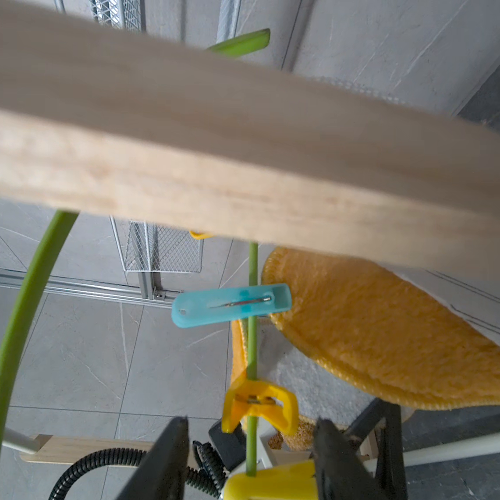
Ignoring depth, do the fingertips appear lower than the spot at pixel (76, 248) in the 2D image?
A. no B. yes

B. yes

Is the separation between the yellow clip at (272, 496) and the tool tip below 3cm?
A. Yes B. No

B. No

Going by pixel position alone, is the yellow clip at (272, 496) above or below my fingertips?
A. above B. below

B. below

